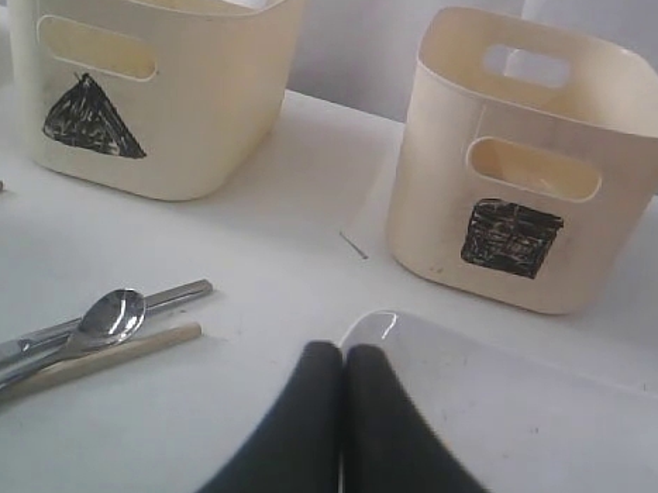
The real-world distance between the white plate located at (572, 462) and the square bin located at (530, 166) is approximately 17.8 cm.
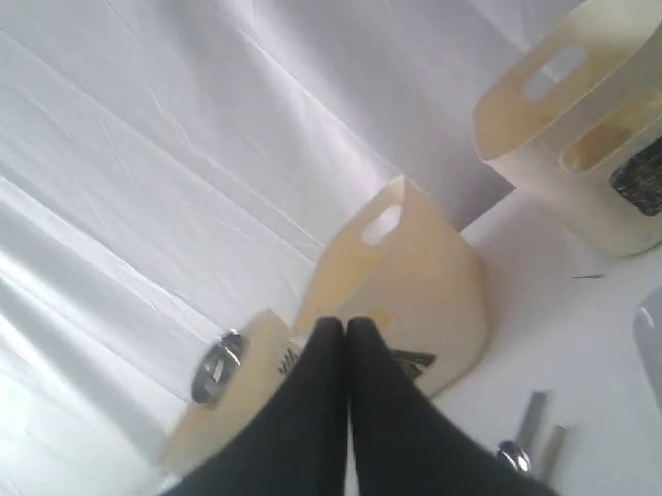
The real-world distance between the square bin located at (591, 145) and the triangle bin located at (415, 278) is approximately 21.0 cm.
